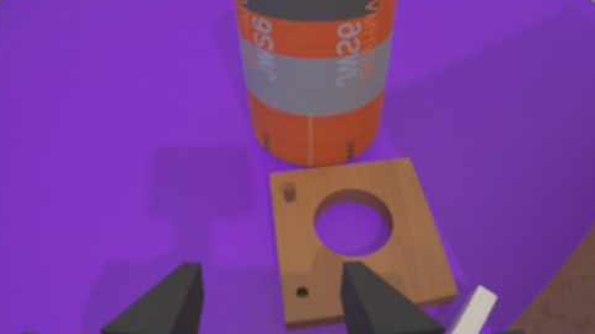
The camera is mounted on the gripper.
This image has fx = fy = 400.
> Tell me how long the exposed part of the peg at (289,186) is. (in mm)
8
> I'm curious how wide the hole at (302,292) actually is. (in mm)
5
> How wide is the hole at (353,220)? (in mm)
33
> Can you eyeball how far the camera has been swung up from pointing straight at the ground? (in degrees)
40
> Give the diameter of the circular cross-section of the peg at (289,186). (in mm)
5
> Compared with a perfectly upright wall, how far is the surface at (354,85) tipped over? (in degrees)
0
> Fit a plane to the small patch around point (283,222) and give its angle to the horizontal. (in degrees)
0
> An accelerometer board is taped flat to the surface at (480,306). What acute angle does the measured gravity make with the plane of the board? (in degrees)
90
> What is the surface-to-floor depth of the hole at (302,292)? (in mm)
9
